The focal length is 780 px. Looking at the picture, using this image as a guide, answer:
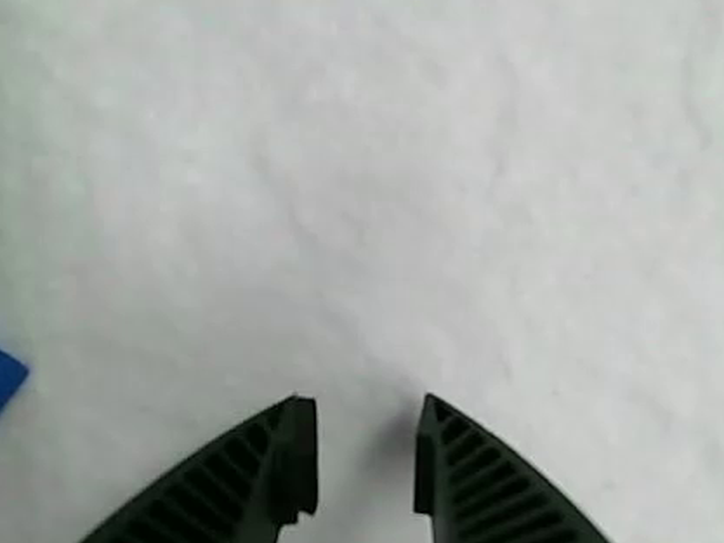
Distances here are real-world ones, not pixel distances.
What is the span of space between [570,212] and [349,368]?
0.05 metres

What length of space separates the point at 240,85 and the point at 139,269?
0.121ft

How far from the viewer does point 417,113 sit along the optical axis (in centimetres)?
13.4

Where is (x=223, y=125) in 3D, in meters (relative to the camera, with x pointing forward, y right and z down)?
(0.136, -0.024, -0.025)

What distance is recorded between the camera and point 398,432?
5.45 inches

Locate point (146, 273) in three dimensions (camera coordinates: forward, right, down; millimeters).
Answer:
(140, -38, 0)

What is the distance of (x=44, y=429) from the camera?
0.472ft

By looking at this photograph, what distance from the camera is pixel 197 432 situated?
0.465 ft

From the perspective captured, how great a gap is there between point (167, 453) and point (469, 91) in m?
0.08

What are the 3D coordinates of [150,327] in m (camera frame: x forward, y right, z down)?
(0.141, -0.038, 0.010)

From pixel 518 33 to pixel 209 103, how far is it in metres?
0.05

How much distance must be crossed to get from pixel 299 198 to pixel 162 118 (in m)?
0.03

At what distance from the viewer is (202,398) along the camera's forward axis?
0.463 feet

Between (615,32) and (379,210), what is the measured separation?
4.7cm

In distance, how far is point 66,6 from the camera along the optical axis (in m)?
0.14

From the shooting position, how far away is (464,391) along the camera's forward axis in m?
0.14

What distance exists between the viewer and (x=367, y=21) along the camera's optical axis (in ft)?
0.44

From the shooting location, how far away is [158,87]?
136mm
